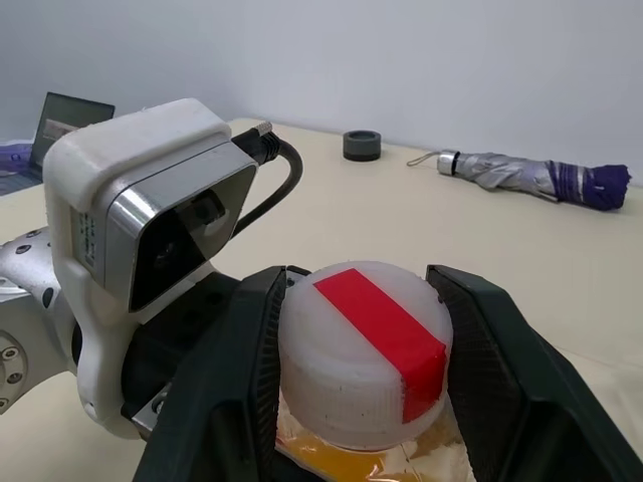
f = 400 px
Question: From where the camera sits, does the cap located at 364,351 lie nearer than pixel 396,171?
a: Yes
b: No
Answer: a: Yes

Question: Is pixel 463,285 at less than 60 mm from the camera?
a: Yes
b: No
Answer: b: No

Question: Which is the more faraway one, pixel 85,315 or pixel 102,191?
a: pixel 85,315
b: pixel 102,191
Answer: a: pixel 85,315

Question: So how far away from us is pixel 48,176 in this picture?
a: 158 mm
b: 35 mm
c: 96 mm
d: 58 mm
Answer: c: 96 mm

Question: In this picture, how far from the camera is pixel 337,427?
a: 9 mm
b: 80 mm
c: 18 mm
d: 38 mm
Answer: b: 80 mm

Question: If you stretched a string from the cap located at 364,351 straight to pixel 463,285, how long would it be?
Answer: 25 mm.

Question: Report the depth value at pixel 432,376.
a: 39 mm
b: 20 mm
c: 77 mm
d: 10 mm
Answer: c: 77 mm

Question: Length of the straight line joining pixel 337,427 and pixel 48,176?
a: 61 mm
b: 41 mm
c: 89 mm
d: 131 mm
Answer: c: 89 mm

